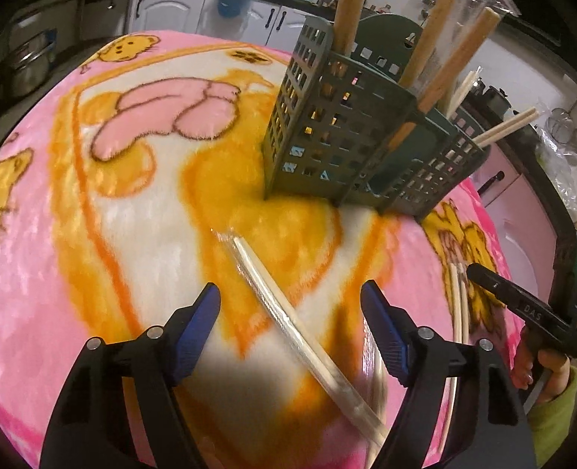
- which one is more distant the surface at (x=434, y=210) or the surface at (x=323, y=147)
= surface at (x=434, y=210)
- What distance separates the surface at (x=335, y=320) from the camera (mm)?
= 132
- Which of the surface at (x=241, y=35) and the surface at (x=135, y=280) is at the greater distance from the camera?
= surface at (x=241, y=35)
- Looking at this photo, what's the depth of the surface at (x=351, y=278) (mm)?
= 152
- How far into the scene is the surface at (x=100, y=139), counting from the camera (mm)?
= 136
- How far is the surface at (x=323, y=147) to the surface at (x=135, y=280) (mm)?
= 135
